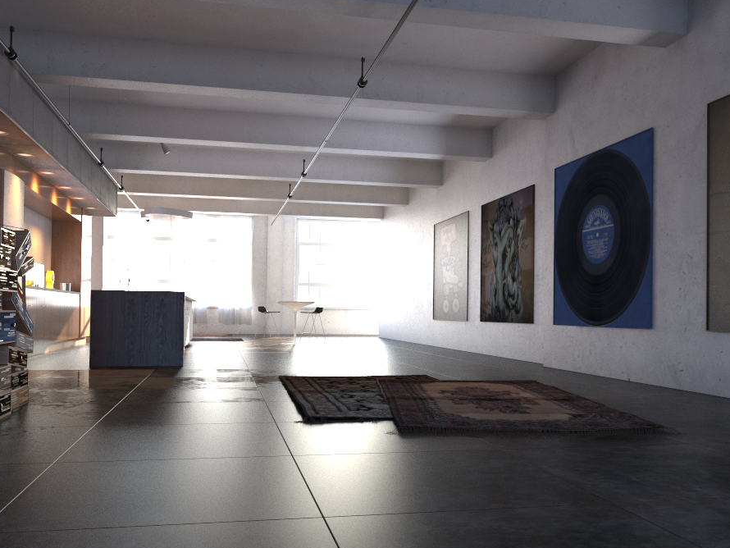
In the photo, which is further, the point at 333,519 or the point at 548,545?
the point at 333,519

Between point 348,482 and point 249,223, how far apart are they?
2083 centimetres

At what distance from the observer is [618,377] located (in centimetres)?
813

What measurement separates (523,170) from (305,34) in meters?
4.43

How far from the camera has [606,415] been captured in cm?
485

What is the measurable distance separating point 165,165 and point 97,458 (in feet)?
38.8

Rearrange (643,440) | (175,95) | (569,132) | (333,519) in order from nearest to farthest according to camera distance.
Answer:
(333,519)
(643,440)
(569,132)
(175,95)

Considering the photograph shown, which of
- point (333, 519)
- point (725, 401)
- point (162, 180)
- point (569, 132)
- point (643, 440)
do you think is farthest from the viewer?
point (162, 180)

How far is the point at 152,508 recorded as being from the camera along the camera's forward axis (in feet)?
8.53

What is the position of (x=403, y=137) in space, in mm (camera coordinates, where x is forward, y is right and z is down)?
(12517, 652, -2334)

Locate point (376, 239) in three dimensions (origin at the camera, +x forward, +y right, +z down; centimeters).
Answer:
(2434, 37, -116)

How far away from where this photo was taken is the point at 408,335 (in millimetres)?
18105

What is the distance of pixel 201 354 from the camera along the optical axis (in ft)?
38.8

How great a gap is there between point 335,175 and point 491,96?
5.92 m

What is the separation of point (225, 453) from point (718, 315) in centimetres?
486

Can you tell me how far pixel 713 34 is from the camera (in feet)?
22.1

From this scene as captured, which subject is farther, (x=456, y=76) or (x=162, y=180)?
(x=162, y=180)

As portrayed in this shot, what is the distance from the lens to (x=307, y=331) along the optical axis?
2362 centimetres

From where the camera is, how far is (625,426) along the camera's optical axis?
14.5ft

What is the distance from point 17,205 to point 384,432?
7328 millimetres

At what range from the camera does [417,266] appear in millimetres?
17516

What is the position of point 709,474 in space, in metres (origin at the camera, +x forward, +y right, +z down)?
(3.22, 1.56, 0.91)
